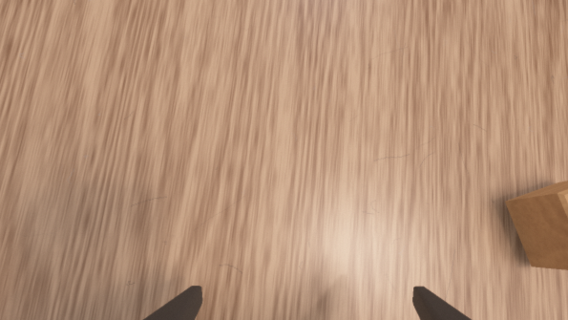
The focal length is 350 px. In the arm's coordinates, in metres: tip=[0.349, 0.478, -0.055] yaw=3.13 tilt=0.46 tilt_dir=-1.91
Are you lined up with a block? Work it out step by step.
Block: at (564, 224)
Where the gripper would land: (292, 280)
Offset right in the image ≈ 0.094 m
Offset up in the image ≈ 0.021 m
Image right, in the arm's axes = (cos(yaw), sin(yaw)) = (cos(3.13), sin(3.13)) = (-1.000, 0.012)
Image up, in the arm's axes = (-sin(yaw), cos(yaw)) = (-0.012, -1.000)
Move = offset right × image right + offset up × image up = 0.094 × (-1.000, 0.012) + 0.021 × (-0.012, -1.000) = (-0.094, -0.020) m
Target = tip + move = (0.349, 0.478) + (-0.094, -0.020) = (0.255, 0.458) m
Distance to move = √((-0.094)² + (-0.020)²) = 0.096 m
Lined up (within 0.02 m)? 0.096 ≥ 0.02, so no
